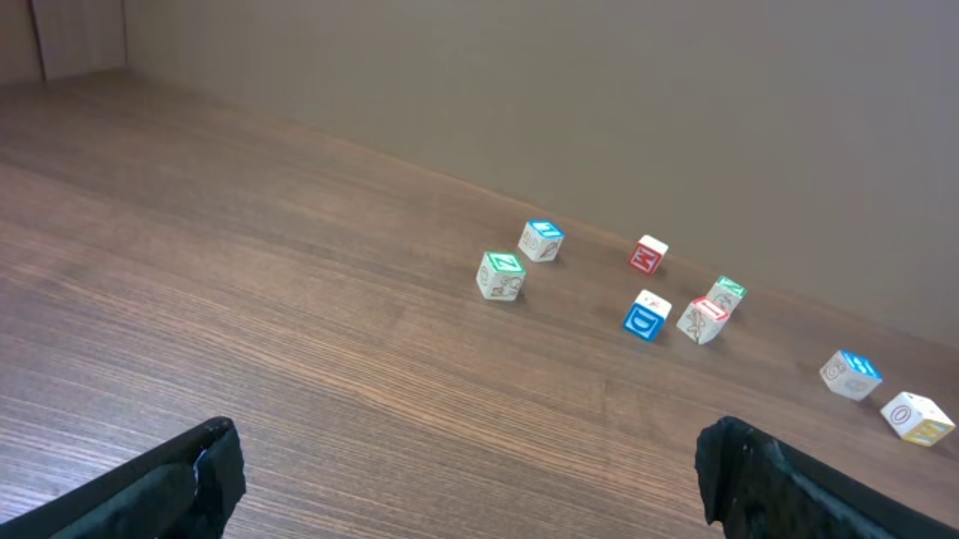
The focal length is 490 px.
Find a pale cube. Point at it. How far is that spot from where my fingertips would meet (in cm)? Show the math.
Where the fingertips would meet: pixel (477, 442), depth ≈ 9.5 cm
Pale cube: pixel (920, 424), depth ≈ 41.7 cm
Ahead = object depth - fingertip depth = 41.7 - 9.5 = 32.2 cm
Right of the fingertips ≈ 38.1 cm
Down from the fingertips ≈ 9.9 cm
Total distance = √(ahead² + right² + down²) = √(32.2² + 38.1² + 9.9²) = 50.9 cm
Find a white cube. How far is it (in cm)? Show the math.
Pixel: (850, 375)
Opposite edges: (834, 391), (867, 358)
Size in pixels = √((867 - 834)² + (391 - 358)²) = 47 px
Actual size ≈ 4.3 cm
Distance = focal length · actual size / size in pixels = 490 · 4.3 / 47 = 44.8 cm
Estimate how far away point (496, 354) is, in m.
0.370
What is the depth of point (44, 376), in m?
0.255
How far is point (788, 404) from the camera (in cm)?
42.0
